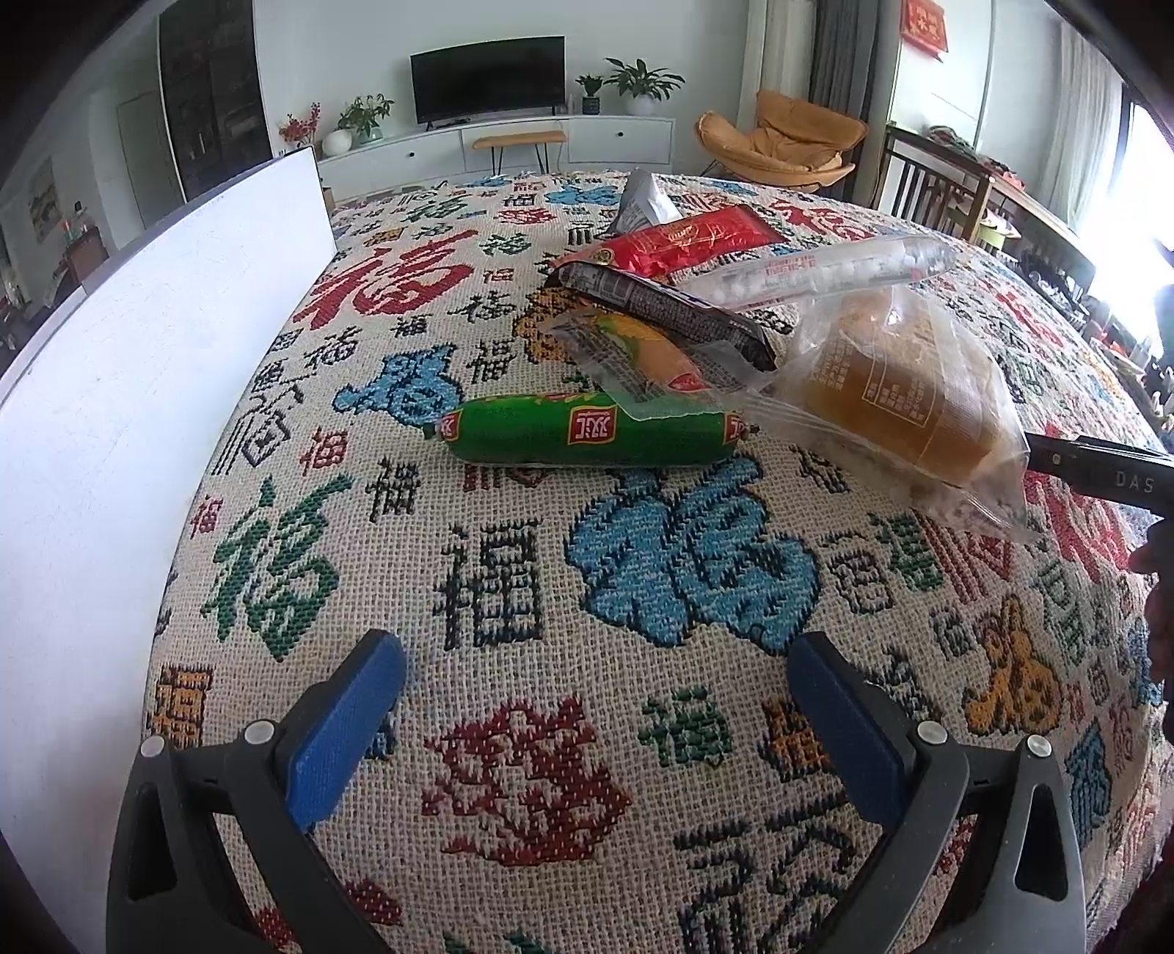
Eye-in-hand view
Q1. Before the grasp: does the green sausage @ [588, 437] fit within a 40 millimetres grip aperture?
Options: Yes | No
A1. Yes

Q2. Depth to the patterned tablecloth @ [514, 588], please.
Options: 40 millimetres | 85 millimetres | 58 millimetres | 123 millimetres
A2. 123 millimetres

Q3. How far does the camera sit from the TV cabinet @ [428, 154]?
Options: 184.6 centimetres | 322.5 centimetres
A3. 184.6 centimetres

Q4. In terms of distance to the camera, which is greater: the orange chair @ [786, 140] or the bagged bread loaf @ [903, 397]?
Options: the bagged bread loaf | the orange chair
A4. the orange chair

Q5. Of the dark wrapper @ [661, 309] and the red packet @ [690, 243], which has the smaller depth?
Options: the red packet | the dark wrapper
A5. the dark wrapper

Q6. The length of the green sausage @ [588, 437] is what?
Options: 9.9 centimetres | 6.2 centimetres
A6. 9.9 centimetres

